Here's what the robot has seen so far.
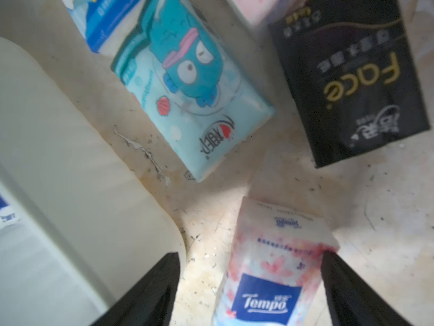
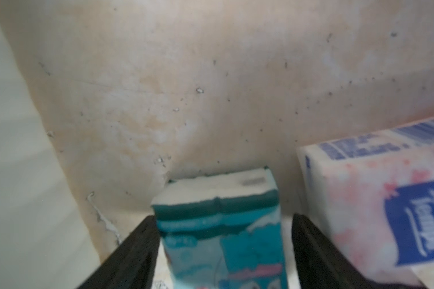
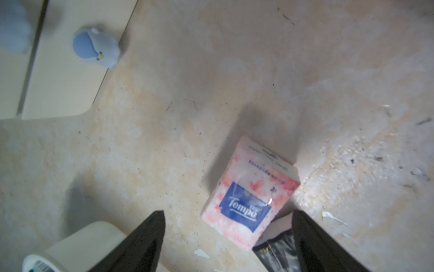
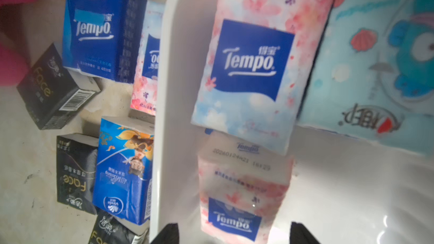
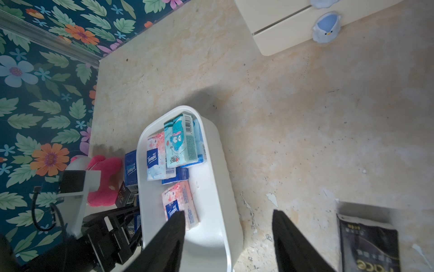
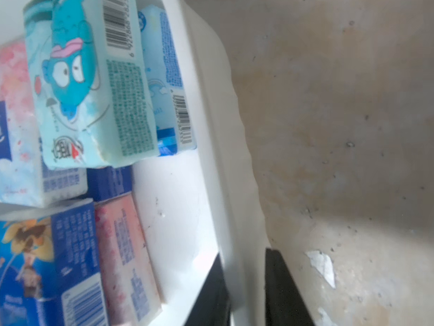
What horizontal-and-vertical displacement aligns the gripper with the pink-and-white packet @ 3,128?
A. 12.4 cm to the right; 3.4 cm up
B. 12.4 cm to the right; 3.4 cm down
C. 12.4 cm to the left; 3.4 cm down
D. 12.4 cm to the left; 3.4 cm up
D. 12.4 cm to the left; 3.4 cm up

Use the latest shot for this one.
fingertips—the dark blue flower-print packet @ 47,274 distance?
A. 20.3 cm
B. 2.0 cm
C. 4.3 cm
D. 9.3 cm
D. 9.3 cm

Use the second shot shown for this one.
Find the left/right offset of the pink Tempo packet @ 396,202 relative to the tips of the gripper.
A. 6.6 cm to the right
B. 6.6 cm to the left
A. 6.6 cm to the right

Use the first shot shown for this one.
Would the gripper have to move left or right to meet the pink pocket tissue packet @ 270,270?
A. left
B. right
B. right

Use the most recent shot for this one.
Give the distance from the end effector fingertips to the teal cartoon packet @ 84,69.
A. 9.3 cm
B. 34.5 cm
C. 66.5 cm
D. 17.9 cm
A. 9.3 cm

